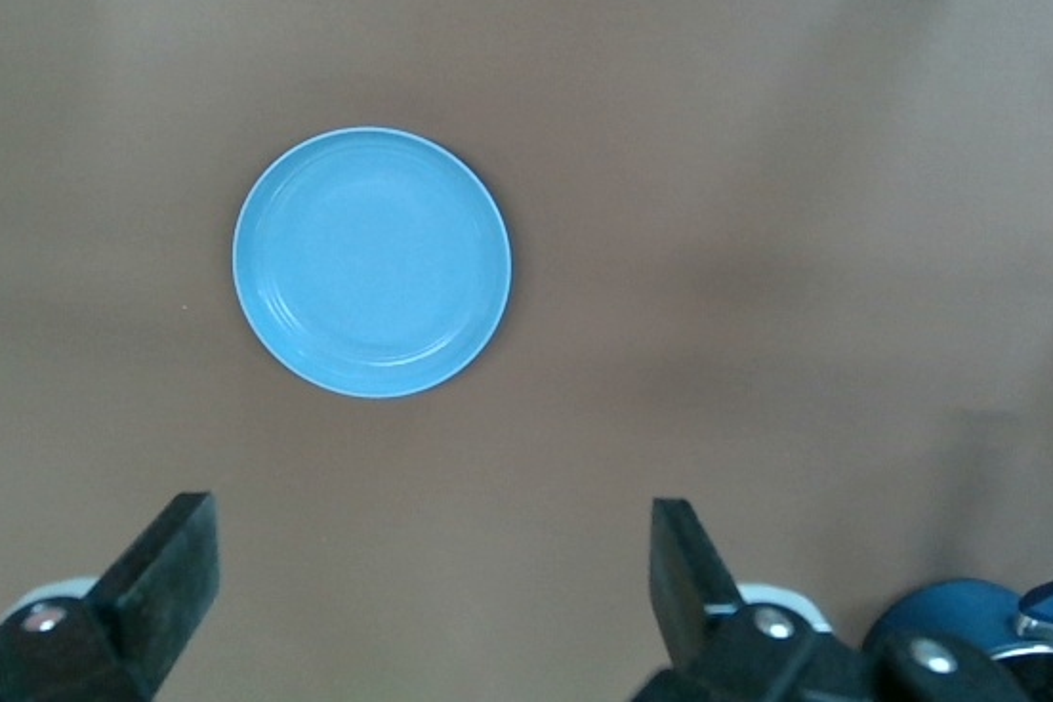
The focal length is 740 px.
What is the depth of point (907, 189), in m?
0.534
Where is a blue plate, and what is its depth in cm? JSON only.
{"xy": [372, 245], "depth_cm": 54.3}
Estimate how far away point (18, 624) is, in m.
0.102
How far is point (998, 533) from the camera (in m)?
0.593
